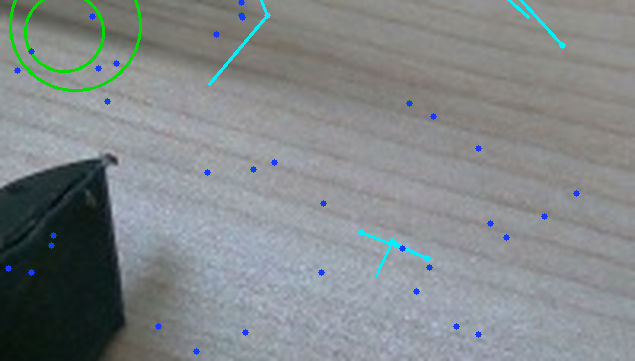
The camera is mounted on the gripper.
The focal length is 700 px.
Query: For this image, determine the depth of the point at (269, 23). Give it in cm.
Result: 11.8 cm
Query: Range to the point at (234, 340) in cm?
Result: 9.7 cm
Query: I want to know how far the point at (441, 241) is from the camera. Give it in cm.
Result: 9.9 cm
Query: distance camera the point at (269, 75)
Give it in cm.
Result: 11.4 cm
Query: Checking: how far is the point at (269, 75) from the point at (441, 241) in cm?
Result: 3.9 cm
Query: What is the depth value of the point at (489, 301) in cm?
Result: 9.5 cm
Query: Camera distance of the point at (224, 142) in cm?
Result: 11.0 cm
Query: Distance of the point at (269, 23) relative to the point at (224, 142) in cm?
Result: 2.3 cm
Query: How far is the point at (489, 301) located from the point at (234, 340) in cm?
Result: 3.5 cm
